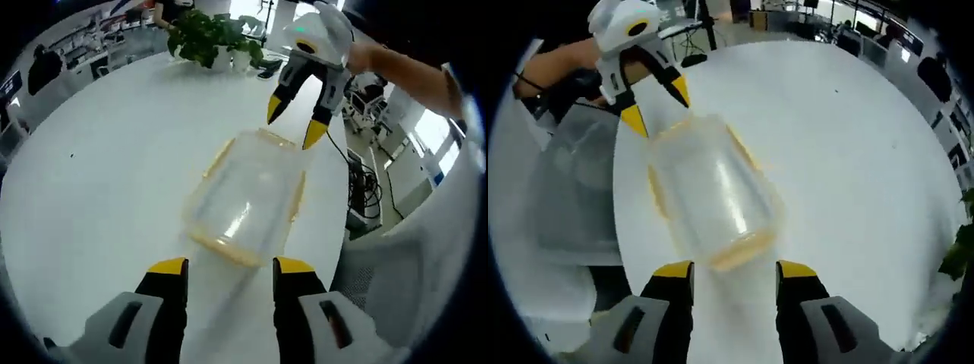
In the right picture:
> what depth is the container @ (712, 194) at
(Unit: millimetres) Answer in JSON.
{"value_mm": 237}
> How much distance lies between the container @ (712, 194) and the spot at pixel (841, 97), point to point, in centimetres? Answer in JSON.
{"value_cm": 41.5}
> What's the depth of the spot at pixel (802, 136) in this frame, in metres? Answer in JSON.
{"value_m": 0.262}
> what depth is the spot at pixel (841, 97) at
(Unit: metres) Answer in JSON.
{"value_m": 0.309}
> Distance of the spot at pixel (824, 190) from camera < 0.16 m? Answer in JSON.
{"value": false}
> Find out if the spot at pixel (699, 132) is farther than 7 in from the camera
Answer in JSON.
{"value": true}
